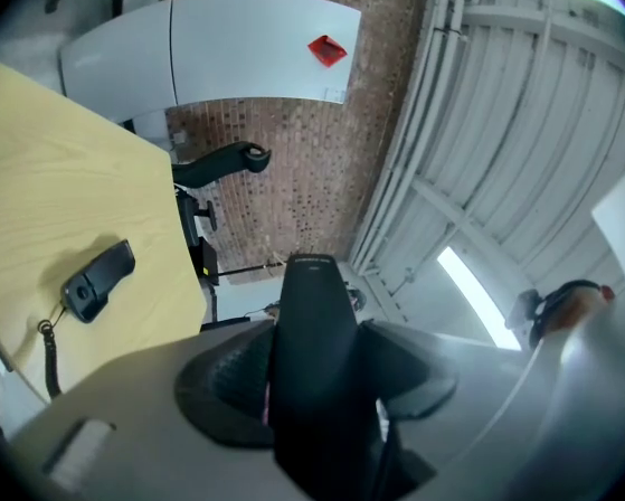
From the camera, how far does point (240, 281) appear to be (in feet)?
8.579

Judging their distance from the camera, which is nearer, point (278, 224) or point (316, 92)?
point (316, 92)

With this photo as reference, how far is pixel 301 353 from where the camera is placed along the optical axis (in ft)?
0.289

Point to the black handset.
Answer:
[98,281]

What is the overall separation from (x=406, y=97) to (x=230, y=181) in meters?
1.898

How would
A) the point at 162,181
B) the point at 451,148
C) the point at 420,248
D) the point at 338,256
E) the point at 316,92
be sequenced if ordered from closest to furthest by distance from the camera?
the point at 162,181
the point at 316,92
the point at 451,148
the point at 420,248
the point at 338,256

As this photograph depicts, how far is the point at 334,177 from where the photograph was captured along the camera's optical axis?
1703 millimetres

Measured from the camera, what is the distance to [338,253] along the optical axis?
9.427 feet

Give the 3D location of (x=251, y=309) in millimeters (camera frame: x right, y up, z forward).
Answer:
(-940, -906, 2448)

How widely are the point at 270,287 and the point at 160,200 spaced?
2457 mm

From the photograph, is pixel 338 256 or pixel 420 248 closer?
pixel 420 248

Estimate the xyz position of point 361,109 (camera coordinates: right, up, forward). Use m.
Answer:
(0.442, 1.270, 1.199)

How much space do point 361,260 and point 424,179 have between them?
4.899ft

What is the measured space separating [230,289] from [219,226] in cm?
130.6

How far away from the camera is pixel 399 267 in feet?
7.708

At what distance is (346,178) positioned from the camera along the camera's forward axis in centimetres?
175.7

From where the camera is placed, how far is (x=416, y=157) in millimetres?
1299

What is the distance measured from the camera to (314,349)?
9.0 centimetres
